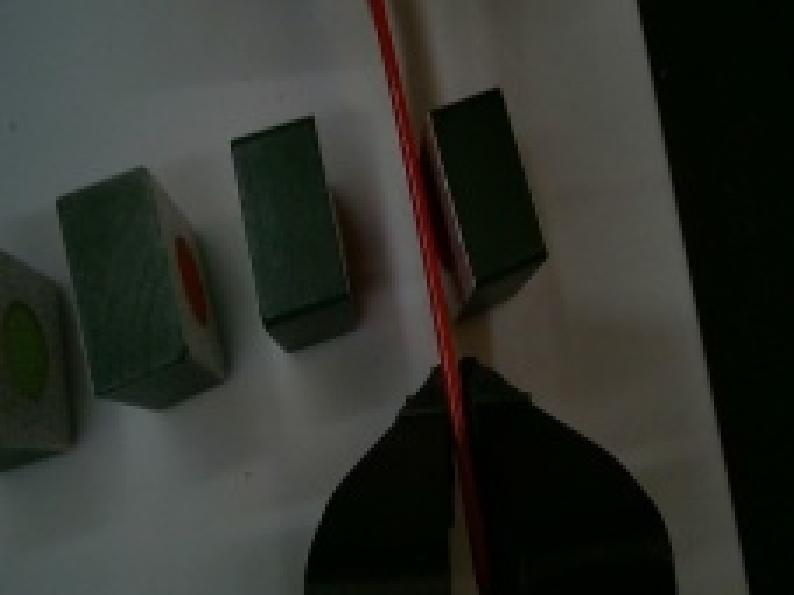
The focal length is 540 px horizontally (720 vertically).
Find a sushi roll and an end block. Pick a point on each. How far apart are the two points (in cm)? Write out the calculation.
Sushi roll: at (302, 236), depth ≈ 11.9 cm
End block: at (494, 190), depth ≈ 12.1 cm
Offset in the image plane ≈ 4.3 cm
Depth offset = 12.1 − 11.9 = 0.2 cm
Distance = √(offset in the image plane² + depth offset²) = √(4.3² + 0.2²) = 4.3 cm
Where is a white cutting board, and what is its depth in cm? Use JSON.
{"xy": [211, 15], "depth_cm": 16.7}
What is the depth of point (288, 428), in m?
0.149
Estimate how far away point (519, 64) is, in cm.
17.3
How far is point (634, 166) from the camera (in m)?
0.171
